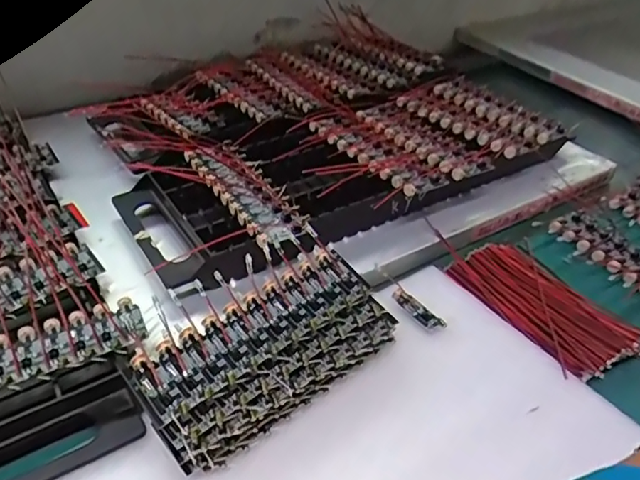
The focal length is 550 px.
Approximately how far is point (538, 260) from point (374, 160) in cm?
16.9

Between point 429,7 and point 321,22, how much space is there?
1.236 ft

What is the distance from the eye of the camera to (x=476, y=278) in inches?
17.67

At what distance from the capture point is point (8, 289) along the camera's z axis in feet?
1.274

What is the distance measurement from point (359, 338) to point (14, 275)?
0.255 meters

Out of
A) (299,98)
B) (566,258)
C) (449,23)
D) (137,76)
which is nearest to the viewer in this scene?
(566,258)

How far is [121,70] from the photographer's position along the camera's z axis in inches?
27.06

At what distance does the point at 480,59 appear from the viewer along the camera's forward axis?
95.4 cm

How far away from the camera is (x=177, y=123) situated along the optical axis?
558 mm

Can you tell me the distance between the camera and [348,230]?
1.603 feet

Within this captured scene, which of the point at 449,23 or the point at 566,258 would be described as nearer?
the point at 566,258

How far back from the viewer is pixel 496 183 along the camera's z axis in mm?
553

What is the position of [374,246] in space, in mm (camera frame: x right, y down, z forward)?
(47, 5, 477)

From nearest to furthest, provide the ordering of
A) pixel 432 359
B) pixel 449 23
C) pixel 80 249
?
pixel 432 359 → pixel 80 249 → pixel 449 23

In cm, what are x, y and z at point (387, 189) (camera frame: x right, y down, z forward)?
(6.0, -4.5, 48.5)

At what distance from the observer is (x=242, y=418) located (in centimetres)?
31.4

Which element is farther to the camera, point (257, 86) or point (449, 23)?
point (449, 23)

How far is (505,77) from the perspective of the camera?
92.4cm

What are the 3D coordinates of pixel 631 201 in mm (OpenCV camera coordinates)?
(315, -39, 554)

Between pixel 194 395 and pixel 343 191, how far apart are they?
0.261 m

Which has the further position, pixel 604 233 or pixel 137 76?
pixel 137 76

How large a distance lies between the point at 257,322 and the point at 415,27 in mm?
822

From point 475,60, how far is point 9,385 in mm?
891
